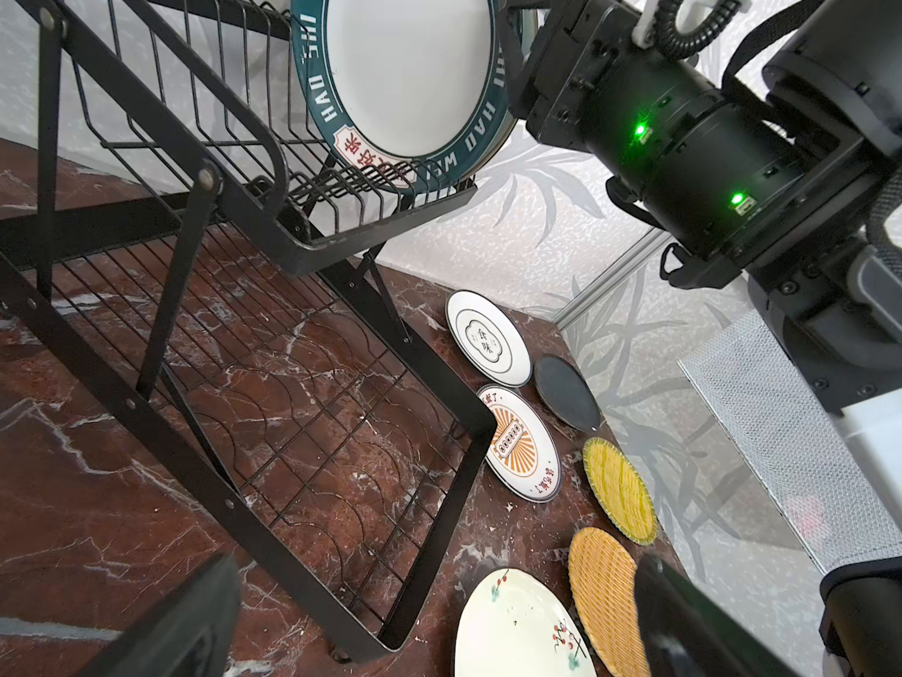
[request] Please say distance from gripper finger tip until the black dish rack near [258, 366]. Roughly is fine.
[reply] roughly 0.38 metres
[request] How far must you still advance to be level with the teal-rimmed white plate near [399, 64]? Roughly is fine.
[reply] roughly 0.36 metres
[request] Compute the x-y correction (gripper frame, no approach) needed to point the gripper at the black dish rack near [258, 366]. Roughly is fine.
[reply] 0.19 metres left, then 0.12 metres down
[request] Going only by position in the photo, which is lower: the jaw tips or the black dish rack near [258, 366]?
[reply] the jaw tips
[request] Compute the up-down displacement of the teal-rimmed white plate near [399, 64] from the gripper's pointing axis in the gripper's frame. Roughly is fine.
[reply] 0.14 metres up
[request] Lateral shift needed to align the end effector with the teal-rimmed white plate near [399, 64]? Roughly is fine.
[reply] 0.03 metres left
